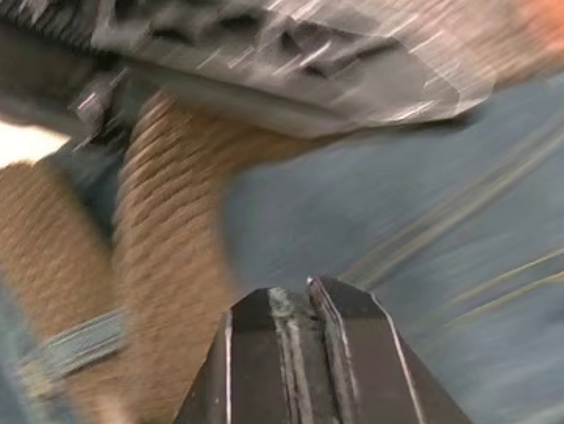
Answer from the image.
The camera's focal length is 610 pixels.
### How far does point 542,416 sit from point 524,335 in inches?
1.1

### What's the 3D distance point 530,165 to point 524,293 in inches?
1.9

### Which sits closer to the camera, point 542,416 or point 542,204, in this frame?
point 542,416

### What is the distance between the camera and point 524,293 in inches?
8.0

